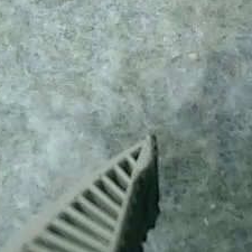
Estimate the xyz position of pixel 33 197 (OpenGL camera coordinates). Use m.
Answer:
(-0.025, -0.020, -0.151)

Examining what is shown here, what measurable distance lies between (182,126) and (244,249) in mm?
39

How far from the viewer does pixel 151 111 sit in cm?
15.2

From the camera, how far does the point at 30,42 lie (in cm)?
16.2

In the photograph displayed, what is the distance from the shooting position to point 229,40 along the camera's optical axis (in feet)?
0.505

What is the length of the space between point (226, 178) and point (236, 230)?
1.5 centimetres

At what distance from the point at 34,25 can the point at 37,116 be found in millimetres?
29

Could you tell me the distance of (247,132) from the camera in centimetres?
14.7

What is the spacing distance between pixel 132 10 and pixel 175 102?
33mm

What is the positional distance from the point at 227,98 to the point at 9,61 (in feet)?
0.221

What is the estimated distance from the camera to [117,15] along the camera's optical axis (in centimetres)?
16.1

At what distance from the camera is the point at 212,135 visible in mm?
148

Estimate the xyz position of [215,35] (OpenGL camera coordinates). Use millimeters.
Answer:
(28, 28, -155)

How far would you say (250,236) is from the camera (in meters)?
0.140

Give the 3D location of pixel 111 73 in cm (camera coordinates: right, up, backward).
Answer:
(-0.4, 1.6, -15.6)

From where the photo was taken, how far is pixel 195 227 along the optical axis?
14.3 cm

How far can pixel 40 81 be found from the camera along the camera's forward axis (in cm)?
15.9
